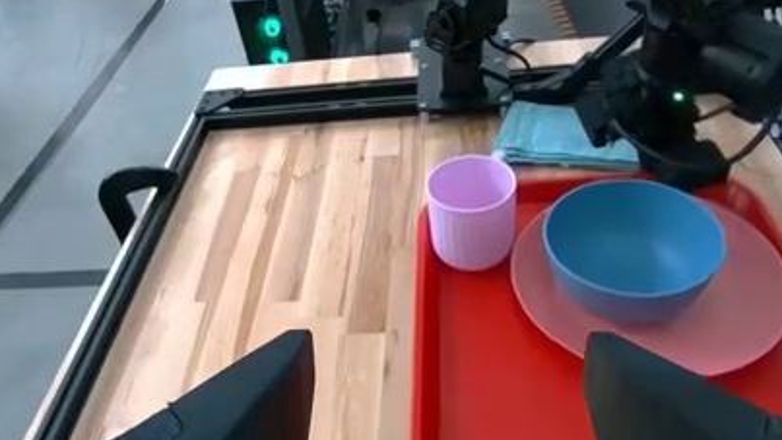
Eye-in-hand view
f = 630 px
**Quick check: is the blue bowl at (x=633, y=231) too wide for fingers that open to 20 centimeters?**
No

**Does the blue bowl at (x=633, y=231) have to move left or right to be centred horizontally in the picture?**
Left

